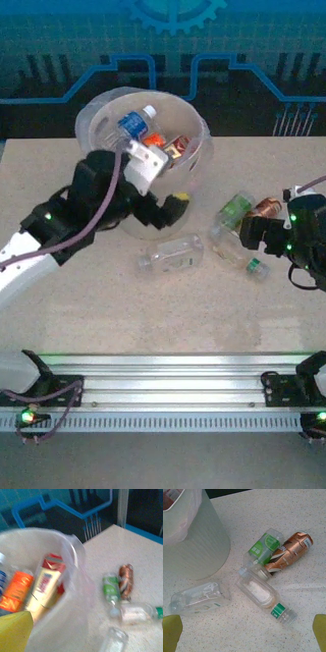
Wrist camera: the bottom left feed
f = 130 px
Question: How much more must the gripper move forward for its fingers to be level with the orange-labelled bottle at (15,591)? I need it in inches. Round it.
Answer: 5

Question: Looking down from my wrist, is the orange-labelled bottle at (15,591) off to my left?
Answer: yes

